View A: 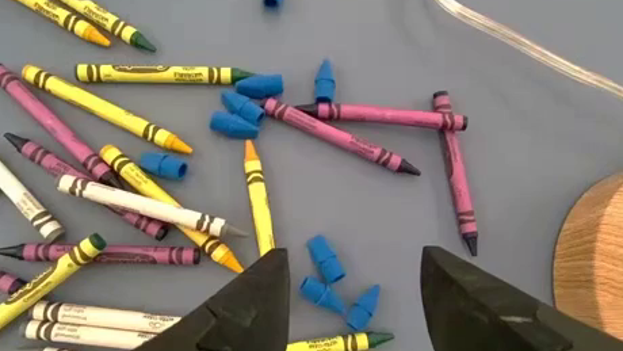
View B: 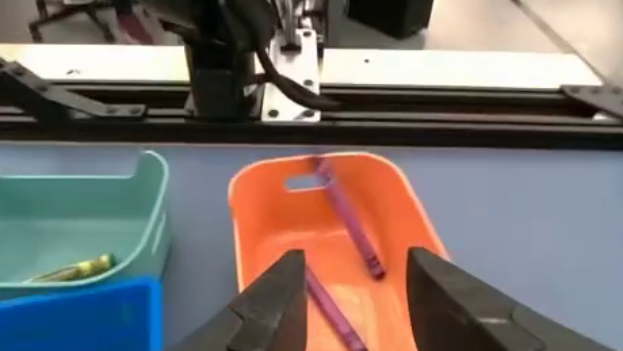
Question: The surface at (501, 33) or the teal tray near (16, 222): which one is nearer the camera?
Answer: the teal tray near (16, 222)

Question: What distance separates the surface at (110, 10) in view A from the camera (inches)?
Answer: roughly 9.6 inches

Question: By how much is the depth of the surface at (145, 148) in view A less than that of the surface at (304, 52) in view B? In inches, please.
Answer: 10.1 inches

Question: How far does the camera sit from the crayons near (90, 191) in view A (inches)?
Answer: roughly 7.9 inches

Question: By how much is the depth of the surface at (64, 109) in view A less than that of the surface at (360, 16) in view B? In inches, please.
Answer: 90.6 inches

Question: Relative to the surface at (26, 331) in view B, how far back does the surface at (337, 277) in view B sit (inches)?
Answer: roughly 2.7 inches

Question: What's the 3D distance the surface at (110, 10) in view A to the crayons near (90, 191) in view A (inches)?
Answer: roughly 4.2 inches

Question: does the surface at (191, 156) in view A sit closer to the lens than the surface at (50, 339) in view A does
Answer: no

